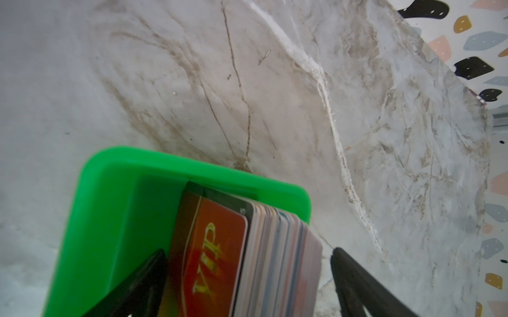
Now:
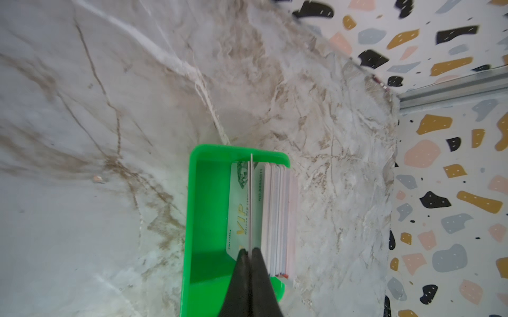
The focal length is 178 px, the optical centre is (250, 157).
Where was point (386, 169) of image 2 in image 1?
[478, 196]
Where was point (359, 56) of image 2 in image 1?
[456, 64]
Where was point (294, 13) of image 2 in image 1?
[400, 13]
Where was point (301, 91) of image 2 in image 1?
[408, 99]
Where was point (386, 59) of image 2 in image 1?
[491, 69]
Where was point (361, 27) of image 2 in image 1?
[476, 30]
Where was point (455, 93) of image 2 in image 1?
out of view
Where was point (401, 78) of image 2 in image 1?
[499, 92]
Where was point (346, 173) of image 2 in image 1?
[443, 197]
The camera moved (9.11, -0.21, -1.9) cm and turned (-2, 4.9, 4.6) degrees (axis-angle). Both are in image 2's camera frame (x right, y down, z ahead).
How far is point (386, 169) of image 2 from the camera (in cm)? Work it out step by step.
In image 1: (478, 196)
Lens distortion: small
Without the rotation = (478, 196) rotated by (2, -4.9, -4.6) degrees = (443, 170)
Shift in x = 443 - 386 = 57 px
Pixels from centre = 443 - 250 = 193 px
Depth = (focal length × move right - pixels from centre × move ahead) / shift = (178 × 9.11 - 193 × (-1.9)) / 57 = (1621.58 - (-366.7)) / 57 = 1988.28 / 57 = 34.9 cm
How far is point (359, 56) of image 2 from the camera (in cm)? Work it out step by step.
In image 1: (456, 64)
Lens distortion: small, but non-square pixels can throw off triangulation
Depth by eye ≈ 31.8 cm
